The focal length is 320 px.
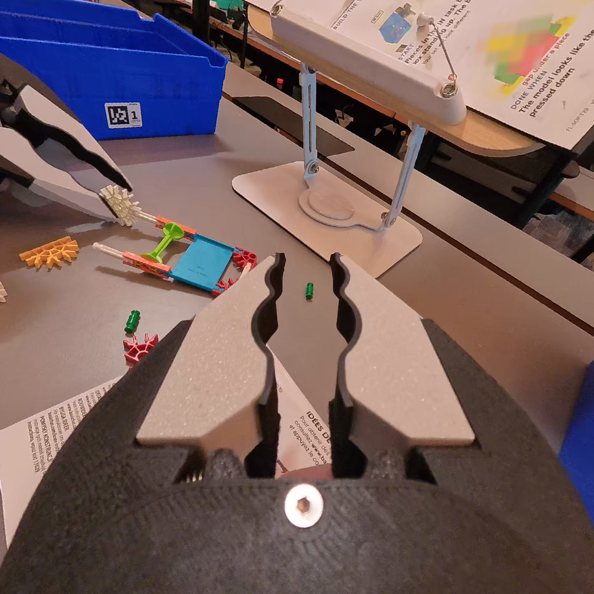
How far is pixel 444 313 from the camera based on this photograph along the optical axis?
1.070ft

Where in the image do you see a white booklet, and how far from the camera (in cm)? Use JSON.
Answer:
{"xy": [36, 453], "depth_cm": 16.1}

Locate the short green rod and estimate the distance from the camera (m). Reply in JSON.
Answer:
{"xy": [309, 291], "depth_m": 0.297}

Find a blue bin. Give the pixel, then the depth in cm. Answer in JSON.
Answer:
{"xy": [94, 64], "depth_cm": 34.0}

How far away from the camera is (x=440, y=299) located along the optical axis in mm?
340

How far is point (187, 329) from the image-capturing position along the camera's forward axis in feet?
0.299

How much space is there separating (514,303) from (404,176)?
0.201 m

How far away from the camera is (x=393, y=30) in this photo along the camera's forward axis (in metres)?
0.265

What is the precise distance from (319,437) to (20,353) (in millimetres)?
195

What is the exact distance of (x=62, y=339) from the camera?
8.74 inches

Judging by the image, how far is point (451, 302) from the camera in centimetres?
34.1

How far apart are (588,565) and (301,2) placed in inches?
16.64

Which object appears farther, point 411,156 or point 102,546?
point 411,156

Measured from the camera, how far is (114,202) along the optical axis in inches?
11.39

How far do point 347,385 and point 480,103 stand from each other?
0.844 feet

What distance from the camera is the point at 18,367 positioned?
0.204 m

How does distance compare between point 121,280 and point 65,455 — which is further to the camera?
point 121,280

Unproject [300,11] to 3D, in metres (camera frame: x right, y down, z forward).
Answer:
(0.005, -0.282, 0.303)

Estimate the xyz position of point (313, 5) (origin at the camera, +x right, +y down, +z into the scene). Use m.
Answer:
(0.017, -0.284, 0.300)

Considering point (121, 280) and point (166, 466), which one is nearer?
point (166, 466)
